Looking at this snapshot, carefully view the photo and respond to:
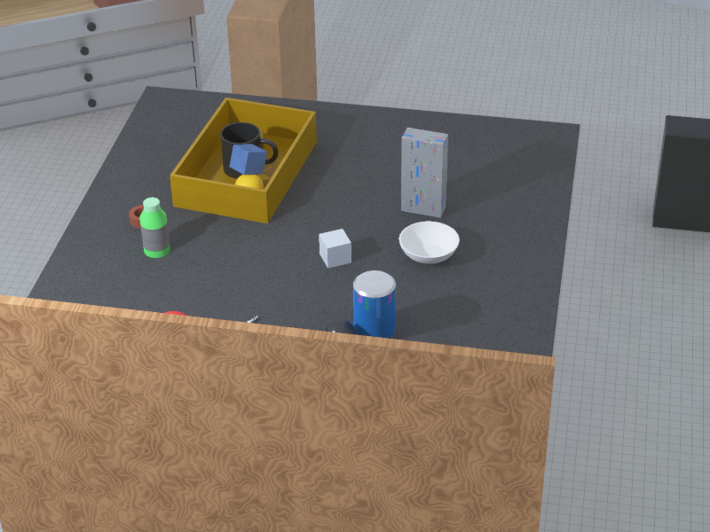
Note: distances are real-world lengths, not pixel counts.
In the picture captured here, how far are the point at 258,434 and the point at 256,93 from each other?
1875 millimetres

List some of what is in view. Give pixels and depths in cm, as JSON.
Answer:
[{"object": "bowl", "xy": [429, 242], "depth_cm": 282.2}, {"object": "block", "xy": [335, 248], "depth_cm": 275.0}]

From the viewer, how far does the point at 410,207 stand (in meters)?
2.900

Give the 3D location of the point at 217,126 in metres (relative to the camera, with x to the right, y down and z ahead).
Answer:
(-0.285, -0.291, 3.077)

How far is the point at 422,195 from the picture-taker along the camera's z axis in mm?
2872

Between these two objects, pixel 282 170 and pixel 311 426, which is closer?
pixel 311 426

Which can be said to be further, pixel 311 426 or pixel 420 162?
pixel 420 162

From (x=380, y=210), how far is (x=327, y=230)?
4.78 inches

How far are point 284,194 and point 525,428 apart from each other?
84.1cm

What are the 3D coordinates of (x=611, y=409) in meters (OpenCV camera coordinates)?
(0.641, 0.359, 3.704)

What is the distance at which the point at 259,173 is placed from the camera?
2924mm

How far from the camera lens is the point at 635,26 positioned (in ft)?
17.151

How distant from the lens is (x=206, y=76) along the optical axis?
4.993m

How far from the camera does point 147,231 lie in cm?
276.7

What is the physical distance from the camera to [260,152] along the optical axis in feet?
9.530

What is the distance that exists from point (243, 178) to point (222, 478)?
0.648 meters

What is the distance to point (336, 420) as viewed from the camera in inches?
94.76

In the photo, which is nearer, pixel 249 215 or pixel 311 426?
pixel 311 426
